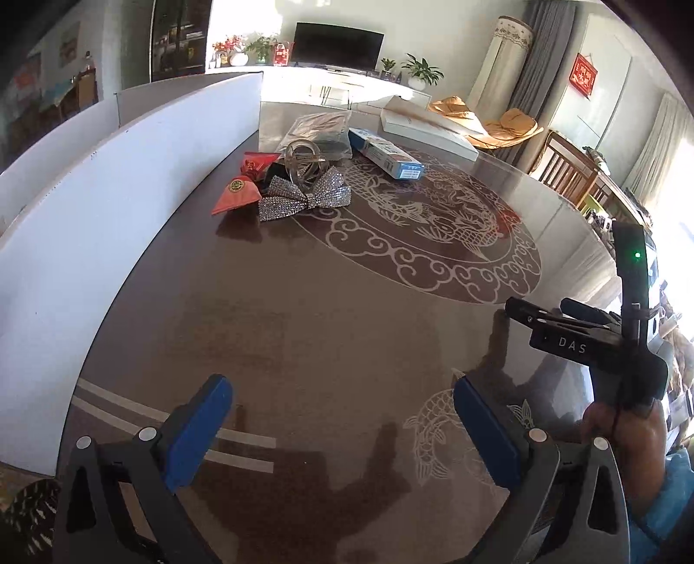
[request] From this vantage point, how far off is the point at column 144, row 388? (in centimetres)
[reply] The point at column 144, row 388 sits about 11.3 centimetres away.
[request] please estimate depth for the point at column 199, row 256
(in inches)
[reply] Approximately 6.8 inches.
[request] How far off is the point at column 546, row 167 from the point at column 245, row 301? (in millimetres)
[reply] About 2750 millimetres.
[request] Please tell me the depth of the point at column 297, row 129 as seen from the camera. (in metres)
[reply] Approximately 0.316 metres.
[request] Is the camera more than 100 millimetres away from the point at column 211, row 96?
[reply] yes
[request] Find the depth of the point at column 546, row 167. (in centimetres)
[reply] Roughly 166.3 centimetres.
